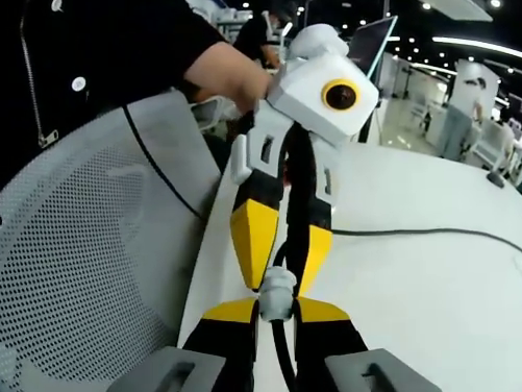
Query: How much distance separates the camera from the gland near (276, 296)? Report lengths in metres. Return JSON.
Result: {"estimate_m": 0.107}
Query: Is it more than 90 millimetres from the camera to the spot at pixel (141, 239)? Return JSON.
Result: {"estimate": true}
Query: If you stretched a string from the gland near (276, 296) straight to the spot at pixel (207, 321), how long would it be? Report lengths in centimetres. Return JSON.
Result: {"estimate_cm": 4.2}
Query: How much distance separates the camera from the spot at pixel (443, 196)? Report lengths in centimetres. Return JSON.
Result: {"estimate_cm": 37.5}
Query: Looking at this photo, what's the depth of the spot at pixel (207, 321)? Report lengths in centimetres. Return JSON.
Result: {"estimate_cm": 7.8}
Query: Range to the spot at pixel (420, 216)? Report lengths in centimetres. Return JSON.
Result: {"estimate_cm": 31.6}
